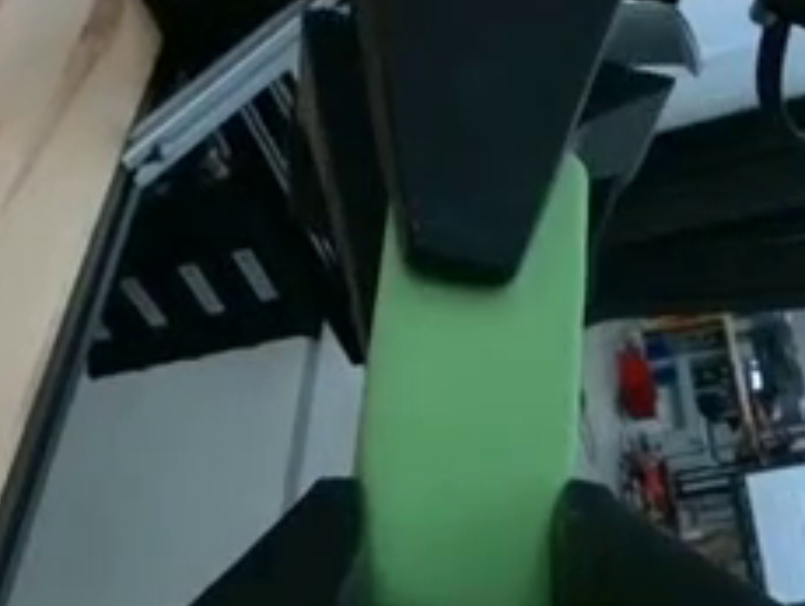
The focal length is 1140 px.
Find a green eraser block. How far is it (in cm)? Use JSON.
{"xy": [467, 443], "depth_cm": 10.8}
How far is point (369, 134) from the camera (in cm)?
15.8
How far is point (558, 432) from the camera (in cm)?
10.9
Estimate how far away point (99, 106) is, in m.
0.55
